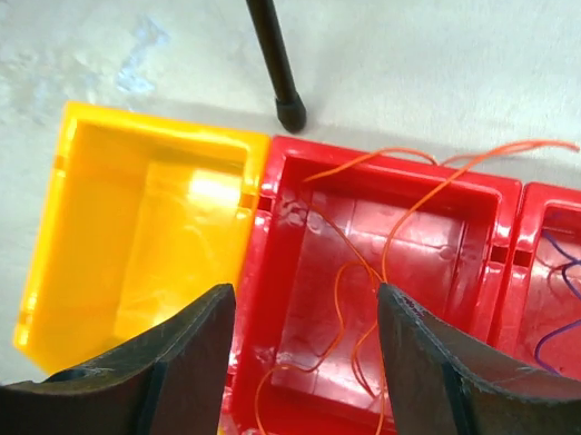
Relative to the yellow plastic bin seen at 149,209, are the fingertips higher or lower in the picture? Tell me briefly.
The fingertips are lower in the picture.
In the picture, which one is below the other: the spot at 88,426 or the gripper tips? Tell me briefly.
The spot at 88,426 appears below the gripper tips in the picture.
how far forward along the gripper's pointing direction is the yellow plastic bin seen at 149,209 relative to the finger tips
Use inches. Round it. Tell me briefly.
5 inches from the fingertips.
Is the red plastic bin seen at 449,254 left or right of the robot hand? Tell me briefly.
Right, judging by the image.
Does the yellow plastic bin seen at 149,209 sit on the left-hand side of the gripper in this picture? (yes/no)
Yes
